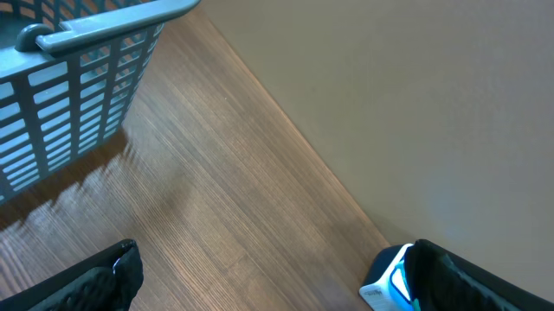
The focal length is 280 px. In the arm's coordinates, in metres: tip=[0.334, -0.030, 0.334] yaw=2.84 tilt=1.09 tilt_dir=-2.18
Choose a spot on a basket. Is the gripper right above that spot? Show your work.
Basket: at (78, 43)
Going straight down, the gripper lands at: (136, 304)
Offset right in the image ≈ -0.100 m
Offset up in the image ≈ 0.126 m
Image right, in the arm's axes = (cos(yaw), sin(yaw)) = (cos(2.84), sin(2.84)) = (-0.955, 0.297)
Image up, in the arm's axes = (-sin(yaw), cos(yaw)) = (-0.297, -0.955)
Move = offset right × image right + offset up × image up = -0.100 × (-0.955, 0.297) + 0.126 × (-0.297, -0.955) = (0.058, -0.150) m
Target = tip + move = (0.334, -0.030) + (0.058, -0.150) = (0.392, -0.180) m
Length of the move = √(0.058² + (-0.150)²) = 0.161 m
Lined up (within 0.02 m)? 0.161 ≥ 0.02, so no
